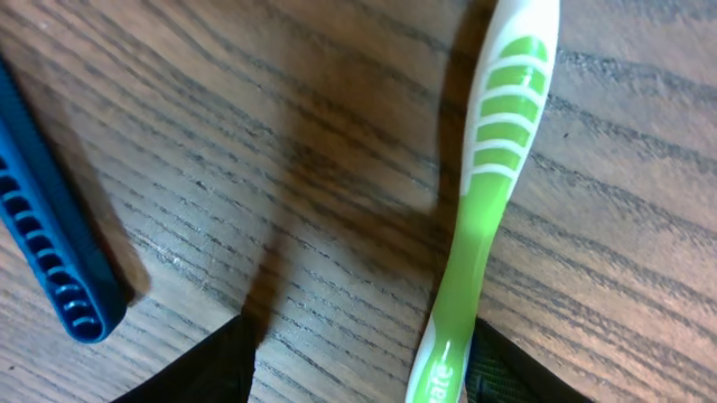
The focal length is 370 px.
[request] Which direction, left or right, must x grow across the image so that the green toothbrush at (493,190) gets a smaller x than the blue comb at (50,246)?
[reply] left
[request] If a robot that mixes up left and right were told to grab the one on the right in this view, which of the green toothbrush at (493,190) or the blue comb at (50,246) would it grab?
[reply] the blue comb
